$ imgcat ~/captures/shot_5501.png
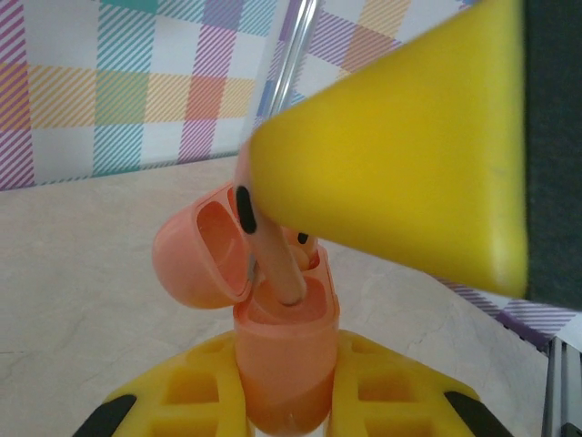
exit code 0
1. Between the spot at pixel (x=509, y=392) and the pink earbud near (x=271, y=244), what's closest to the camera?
The pink earbud near (x=271, y=244).
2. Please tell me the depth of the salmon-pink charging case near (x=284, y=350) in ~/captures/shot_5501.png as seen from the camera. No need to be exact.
6 cm.
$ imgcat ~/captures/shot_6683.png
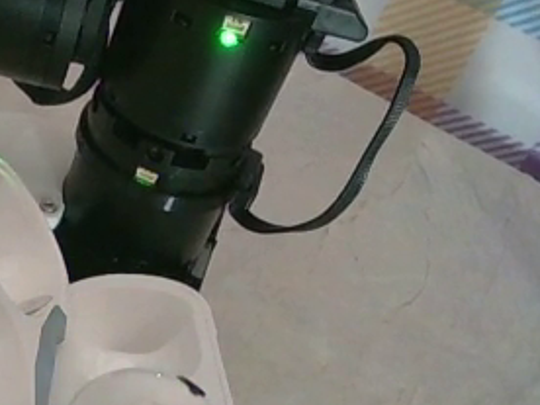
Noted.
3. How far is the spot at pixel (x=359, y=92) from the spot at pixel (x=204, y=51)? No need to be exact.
47 cm.
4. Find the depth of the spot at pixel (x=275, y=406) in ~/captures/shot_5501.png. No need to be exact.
7 cm.
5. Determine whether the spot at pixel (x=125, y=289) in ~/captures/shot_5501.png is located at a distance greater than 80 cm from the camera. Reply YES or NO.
NO.
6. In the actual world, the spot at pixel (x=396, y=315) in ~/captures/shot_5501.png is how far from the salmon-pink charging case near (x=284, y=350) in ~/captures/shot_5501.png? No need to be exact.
53 cm.
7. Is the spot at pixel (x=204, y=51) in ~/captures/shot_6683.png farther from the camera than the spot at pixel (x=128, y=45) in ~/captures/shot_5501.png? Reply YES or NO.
NO.
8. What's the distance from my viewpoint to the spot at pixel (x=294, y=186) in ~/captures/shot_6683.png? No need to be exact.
53 cm.
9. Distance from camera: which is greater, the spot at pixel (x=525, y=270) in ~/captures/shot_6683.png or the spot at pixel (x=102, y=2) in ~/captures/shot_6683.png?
The spot at pixel (x=525, y=270) in ~/captures/shot_6683.png.
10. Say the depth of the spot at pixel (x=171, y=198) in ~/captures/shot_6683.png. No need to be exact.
25 cm.
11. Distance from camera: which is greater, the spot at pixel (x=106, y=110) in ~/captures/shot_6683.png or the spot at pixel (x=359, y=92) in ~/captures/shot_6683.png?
The spot at pixel (x=359, y=92) in ~/captures/shot_6683.png.
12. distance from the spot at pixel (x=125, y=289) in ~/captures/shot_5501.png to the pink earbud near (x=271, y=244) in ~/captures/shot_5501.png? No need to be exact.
41 cm.
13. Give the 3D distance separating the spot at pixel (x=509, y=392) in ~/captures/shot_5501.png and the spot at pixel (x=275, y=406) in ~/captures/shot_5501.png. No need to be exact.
56 cm.
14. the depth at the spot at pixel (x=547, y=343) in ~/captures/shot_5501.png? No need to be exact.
64 cm.
